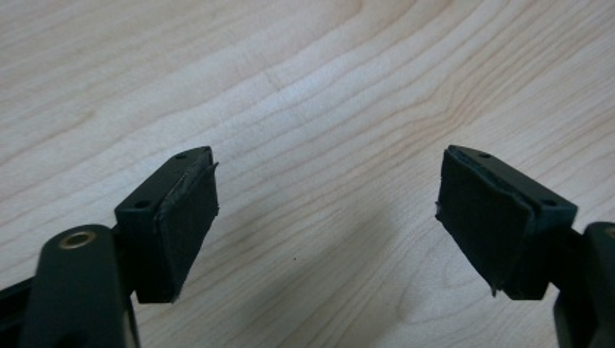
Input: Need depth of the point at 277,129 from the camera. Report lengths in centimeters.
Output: 12.8 centimeters or so.
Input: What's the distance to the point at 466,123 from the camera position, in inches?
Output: The camera is 5.3 inches from the point at 466,123.
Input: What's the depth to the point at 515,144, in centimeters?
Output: 13.4 centimeters or so.
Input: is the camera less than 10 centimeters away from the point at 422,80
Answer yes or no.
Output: No
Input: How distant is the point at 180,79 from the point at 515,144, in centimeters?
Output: It's about 14.5 centimeters.
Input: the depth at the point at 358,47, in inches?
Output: Around 5.6 inches.
